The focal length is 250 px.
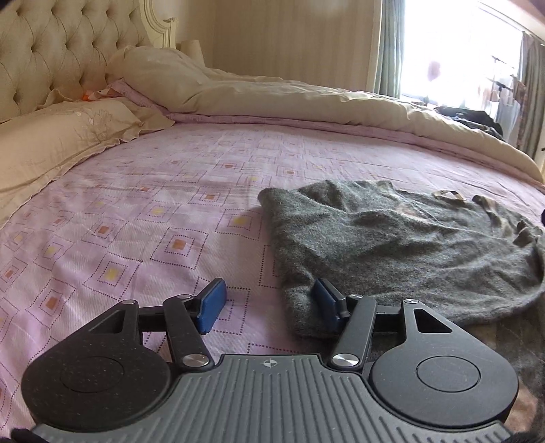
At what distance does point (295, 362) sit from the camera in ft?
0.201

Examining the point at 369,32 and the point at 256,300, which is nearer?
the point at 256,300

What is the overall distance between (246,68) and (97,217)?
2229 mm

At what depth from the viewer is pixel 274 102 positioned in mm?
577

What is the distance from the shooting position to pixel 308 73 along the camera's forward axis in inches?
70.36

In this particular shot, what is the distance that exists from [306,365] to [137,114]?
69.1cm

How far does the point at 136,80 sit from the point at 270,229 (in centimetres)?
66.6

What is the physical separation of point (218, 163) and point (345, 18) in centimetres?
202.4

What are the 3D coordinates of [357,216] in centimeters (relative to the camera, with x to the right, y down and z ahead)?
(7.3, -0.9, 20.1)

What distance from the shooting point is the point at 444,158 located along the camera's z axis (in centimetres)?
52.1

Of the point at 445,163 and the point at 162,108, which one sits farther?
the point at 162,108

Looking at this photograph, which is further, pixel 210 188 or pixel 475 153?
pixel 475 153

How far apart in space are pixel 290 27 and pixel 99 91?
1.778 m

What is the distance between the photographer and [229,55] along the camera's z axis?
1909 mm

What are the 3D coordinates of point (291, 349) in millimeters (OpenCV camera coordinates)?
(11, 60, 114)

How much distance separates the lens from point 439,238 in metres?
0.191

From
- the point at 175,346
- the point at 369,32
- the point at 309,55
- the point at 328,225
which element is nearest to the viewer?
the point at 175,346

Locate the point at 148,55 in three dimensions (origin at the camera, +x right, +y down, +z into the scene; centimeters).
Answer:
(-35.9, -51.1, 55.8)

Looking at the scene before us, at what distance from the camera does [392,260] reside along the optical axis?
165mm

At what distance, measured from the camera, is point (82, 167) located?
330 millimetres

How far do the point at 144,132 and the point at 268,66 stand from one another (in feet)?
5.909

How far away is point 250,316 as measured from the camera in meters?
0.132

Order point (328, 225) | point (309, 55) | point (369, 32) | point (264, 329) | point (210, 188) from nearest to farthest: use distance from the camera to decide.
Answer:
1. point (264, 329)
2. point (328, 225)
3. point (210, 188)
4. point (369, 32)
5. point (309, 55)
